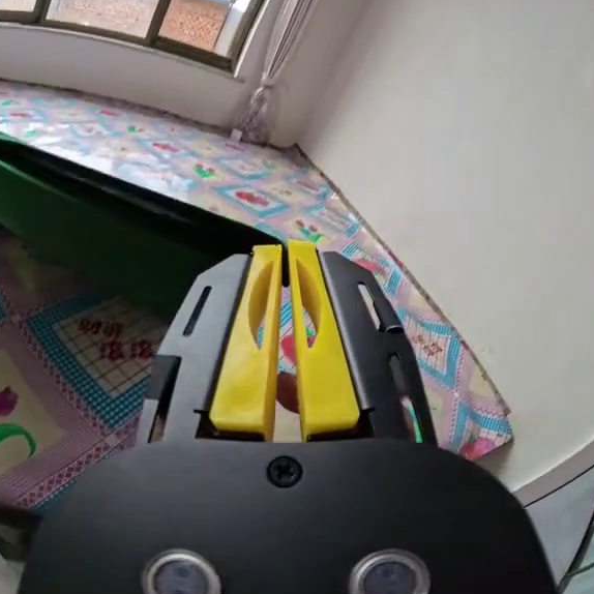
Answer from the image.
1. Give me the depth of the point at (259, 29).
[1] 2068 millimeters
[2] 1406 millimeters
[2]
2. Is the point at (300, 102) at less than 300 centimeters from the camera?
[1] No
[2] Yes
[2]
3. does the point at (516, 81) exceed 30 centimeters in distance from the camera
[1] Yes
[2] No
[1]
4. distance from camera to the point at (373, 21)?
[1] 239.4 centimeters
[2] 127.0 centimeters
[2]
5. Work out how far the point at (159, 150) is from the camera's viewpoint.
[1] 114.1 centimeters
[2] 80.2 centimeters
[1]
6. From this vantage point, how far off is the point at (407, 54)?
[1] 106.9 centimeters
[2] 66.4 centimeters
[1]
